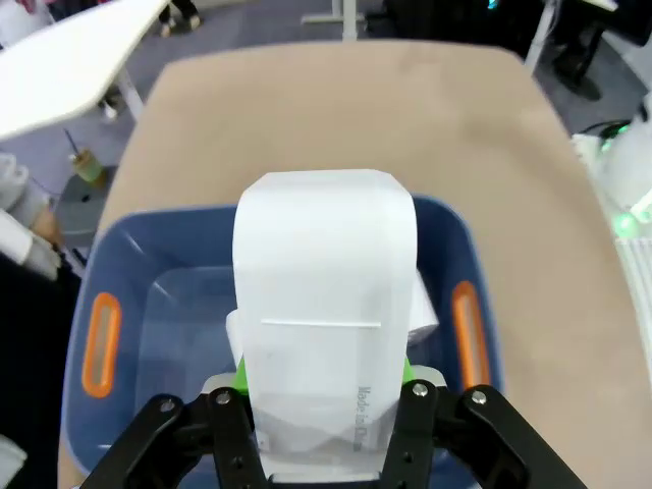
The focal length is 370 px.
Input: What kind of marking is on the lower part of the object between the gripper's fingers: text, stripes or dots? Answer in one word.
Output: Text
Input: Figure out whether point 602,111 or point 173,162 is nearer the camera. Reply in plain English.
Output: Looks like point 173,162.
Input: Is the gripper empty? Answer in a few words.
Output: No, it's holding something.
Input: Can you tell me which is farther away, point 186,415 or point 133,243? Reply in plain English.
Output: Point 133,243, it's more distant.
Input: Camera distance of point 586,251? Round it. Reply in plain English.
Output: Maybe 13 inches.
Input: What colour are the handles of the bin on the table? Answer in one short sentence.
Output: The bin's handles are orange.
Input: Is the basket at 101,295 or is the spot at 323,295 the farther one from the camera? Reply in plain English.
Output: The basket is further.
